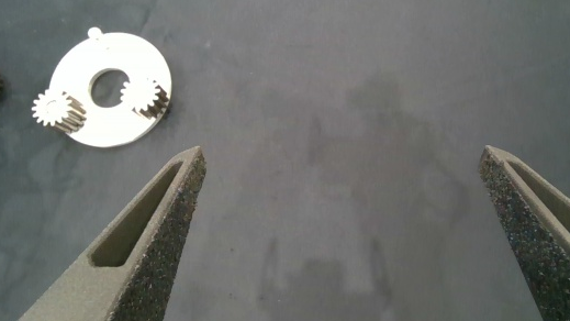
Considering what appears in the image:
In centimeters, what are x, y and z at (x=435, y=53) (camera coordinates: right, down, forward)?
(17.8, -12.6, 41.3)

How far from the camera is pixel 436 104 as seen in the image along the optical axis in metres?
0.397

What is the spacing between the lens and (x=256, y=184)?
15.45 inches

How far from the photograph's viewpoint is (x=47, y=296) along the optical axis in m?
0.073

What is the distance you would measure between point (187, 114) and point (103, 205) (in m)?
0.134

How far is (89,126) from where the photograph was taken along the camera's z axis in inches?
16.44

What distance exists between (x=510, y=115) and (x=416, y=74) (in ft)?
0.376

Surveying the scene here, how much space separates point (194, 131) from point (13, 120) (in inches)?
8.48

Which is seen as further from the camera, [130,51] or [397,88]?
[130,51]

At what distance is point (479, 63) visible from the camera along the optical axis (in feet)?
1.330

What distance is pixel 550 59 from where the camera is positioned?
15.72 inches

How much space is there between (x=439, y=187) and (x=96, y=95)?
40.8cm

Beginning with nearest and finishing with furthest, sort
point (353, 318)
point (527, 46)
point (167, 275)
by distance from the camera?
point (167, 275)
point (353, 318)
point (527, 46)

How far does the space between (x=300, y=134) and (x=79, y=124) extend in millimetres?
245

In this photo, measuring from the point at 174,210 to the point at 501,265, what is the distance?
1.210 feet

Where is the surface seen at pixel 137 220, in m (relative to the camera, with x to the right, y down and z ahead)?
(-0.038, 0.016, 0.094)

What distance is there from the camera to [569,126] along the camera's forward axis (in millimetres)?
378

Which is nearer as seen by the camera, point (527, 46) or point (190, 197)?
point (190, 197)

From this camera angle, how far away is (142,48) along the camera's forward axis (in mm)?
439

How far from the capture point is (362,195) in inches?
14.93

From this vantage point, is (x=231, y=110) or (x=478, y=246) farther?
(x=231, y=110)

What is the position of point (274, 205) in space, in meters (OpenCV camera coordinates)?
(-0.011, 0.048, 0.385)

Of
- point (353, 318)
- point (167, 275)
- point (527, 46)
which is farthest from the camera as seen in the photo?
point (527, 46)
